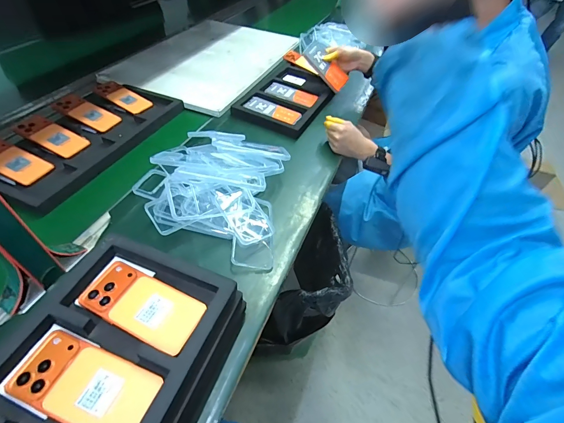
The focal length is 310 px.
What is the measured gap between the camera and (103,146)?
767 mm

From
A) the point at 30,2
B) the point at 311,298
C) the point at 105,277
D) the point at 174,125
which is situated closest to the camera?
the point at 105,277

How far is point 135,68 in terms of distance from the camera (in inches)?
42.24

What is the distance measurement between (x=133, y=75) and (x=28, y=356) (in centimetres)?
93.0

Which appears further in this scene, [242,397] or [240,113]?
[242,397]

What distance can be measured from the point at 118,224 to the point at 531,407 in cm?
65.3

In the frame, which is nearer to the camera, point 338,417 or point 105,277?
point 105,277

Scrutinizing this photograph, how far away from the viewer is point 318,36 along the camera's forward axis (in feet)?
4.43

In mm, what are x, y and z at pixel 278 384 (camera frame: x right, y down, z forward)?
(-12, 616, 1091)

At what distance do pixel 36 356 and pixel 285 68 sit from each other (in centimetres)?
108.4

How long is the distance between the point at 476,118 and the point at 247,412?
1090 millimetres

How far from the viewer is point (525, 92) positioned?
60.0 centimetres

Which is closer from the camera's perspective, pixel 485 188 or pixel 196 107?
pixel 485 188

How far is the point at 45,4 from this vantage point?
1328 millimetres

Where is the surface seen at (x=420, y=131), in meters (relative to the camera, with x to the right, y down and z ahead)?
(0.122, -0.071, 0.270)

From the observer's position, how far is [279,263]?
588 mm

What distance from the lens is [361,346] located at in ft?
4.08

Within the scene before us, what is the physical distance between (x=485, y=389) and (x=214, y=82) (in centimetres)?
107.9

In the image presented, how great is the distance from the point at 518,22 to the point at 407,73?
585mm

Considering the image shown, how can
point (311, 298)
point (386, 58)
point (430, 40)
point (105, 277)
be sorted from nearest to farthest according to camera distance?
point (430, 40)
point (386, 58)
point (105, 277)
point (311, 298)

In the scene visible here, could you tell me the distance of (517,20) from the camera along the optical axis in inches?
24.80

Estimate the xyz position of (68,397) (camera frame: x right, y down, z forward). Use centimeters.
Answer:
(-24.1, 21.0, 34.6)

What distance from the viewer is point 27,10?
49.97 inches
